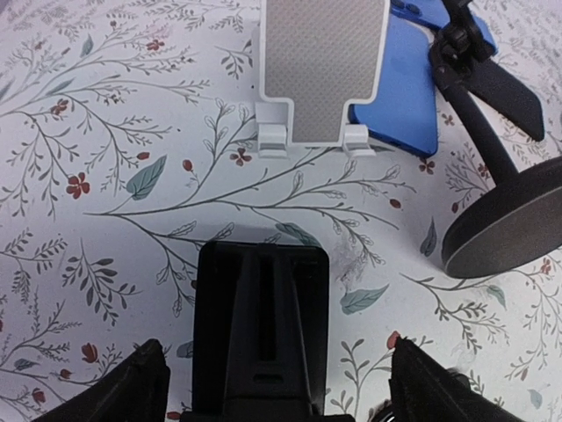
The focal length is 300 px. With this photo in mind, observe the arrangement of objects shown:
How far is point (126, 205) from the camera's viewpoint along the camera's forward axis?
0.165 metres

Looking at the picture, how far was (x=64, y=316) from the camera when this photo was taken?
14.0cm

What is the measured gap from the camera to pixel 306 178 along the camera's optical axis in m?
0.181

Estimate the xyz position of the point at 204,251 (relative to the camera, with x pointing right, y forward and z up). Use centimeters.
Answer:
(-3.7, 14.5, -2.2)

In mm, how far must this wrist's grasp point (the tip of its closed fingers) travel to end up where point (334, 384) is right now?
77

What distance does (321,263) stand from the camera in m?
0.147

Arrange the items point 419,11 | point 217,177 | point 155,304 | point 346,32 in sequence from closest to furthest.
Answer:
point 346,32, point 155,304, point 217,177, point 419,11

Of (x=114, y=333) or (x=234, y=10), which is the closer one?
(x=114, y=333)

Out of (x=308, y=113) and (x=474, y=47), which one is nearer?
(x=308, y=113)

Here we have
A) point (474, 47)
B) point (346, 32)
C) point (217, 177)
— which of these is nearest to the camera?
point (346, 32)

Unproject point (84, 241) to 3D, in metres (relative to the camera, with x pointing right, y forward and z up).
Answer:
(-0.117, 0.155, -0.021)

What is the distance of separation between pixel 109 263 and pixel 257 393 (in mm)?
130

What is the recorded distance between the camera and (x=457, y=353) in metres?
0.155

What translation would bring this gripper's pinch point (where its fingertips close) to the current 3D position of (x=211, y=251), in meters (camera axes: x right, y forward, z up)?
(-0.033, 0.050, 0.030)

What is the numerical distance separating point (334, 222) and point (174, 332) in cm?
11.0

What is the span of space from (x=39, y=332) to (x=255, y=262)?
15.0cm

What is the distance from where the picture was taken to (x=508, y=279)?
174 mm

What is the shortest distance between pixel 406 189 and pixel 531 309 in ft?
0.488

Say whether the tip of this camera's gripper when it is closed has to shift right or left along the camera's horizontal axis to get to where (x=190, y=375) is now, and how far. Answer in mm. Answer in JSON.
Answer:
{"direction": "left", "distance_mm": 48}

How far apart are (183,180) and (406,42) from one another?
213 millimetres

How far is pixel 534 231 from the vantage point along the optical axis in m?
0.114

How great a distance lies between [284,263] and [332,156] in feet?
0.299

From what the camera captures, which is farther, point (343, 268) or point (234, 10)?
point (234, 10)

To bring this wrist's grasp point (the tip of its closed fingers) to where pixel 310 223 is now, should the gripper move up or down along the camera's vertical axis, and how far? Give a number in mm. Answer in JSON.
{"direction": "up", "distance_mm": 42}

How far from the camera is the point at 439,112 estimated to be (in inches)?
8.27

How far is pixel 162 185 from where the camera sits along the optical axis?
0.171 meters

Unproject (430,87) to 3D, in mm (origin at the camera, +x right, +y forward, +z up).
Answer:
(121, 205, 95)
